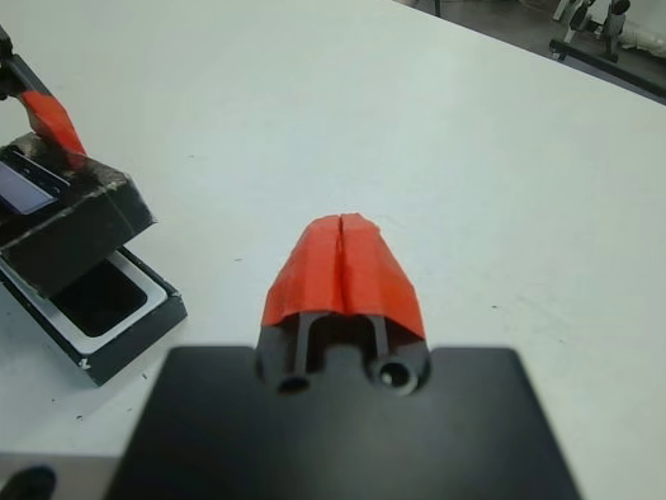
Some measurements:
Prompt: Find the depth of the surface at (570, 189).
Response: 292 mm

Prompt: Tell me how far it is between the surface at (170, 123) and the surface at (273, 59).
Response: 149 mm

Prompt: what is distance of the box to the camera
Response: 170 mm

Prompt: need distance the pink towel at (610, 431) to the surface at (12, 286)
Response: not found

